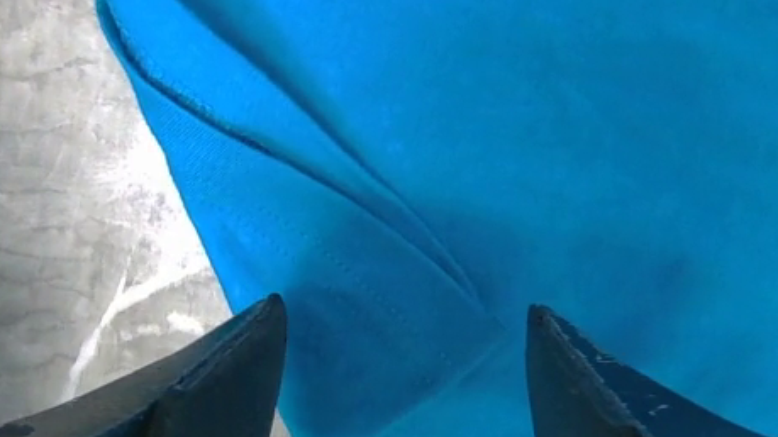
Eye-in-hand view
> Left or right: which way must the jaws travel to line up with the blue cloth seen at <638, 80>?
Right.
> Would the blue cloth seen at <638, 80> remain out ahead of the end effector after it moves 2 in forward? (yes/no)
No
